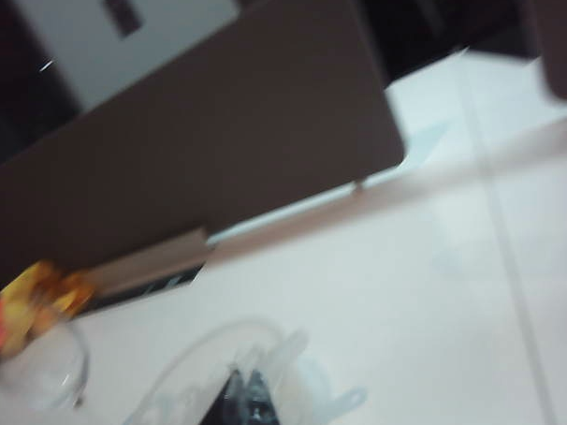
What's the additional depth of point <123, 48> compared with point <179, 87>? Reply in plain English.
80 inches, approximately.
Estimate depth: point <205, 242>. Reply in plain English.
Around 34 inches.
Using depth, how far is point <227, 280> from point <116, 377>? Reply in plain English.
approx 9 inches
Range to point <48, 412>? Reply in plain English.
About 25 inches from the camera.
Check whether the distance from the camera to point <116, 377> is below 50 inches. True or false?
True
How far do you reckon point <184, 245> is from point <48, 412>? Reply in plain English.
~14 inches
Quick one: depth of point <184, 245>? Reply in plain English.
About 35 inches.
